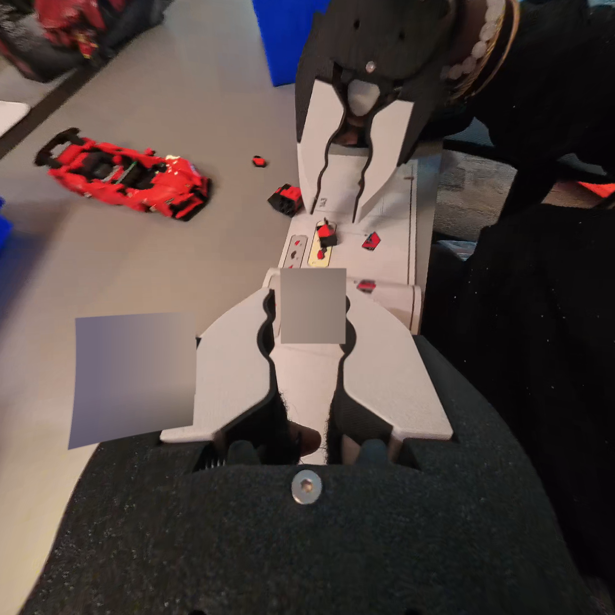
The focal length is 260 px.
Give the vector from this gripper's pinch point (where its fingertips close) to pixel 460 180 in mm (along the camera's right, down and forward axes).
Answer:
(725, -593, 1078)

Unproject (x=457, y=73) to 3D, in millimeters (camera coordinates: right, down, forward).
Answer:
(129, -202, 222)

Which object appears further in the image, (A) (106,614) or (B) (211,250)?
(B) (211,250)

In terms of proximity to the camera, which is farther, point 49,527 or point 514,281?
point 514,281

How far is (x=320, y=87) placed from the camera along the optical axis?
185 millimetres

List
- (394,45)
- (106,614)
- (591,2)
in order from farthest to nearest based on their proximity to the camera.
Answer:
(591,2), (394,45), (106,614)

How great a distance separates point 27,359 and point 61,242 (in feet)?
0.428

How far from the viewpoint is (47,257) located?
27.3 cm

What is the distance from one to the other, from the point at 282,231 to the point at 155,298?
0.140m

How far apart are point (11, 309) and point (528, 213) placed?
21.40 inches

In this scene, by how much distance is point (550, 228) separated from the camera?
0.857ft

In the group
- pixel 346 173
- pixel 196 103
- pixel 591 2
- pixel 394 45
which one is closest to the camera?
pixel 394 45

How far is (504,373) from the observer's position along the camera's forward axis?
8.65 inches

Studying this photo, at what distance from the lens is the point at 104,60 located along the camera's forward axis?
452 millimetres

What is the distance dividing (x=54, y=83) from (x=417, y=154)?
60.3 centimetres

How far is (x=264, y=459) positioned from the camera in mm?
164

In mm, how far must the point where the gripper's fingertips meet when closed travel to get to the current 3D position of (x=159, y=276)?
183

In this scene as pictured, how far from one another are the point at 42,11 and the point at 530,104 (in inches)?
26.91

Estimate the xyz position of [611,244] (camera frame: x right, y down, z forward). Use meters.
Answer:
(0.251, -0.052, 0.213)

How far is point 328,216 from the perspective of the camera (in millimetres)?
271

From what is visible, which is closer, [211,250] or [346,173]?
[211,250]

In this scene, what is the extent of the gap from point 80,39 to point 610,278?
29.78 inches

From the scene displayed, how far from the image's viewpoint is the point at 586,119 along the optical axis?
0.812 ft

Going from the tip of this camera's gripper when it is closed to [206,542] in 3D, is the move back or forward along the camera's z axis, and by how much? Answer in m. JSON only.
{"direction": "back", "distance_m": 0.101}

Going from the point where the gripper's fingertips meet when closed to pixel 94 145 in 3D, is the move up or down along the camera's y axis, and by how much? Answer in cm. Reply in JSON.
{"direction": "up", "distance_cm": 18.1}

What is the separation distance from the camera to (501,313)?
0.242m

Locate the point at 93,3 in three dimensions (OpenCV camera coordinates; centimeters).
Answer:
(-35.3, -50.1, 42.5)
